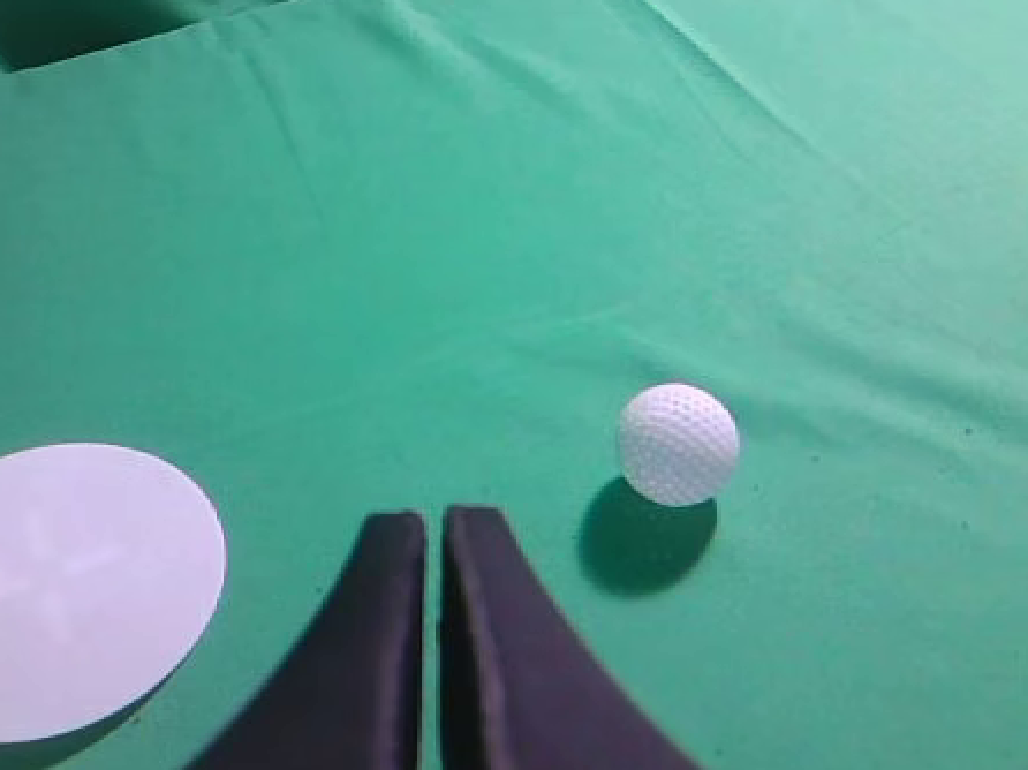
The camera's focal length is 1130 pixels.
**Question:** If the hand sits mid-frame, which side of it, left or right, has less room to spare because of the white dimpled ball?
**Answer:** Right

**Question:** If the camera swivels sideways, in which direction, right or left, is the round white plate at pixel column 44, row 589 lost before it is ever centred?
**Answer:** Right

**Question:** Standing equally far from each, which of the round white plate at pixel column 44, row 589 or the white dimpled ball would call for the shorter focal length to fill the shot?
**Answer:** The round white plate

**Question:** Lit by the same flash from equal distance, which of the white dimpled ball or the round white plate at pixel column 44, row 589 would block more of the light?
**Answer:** The round white plate

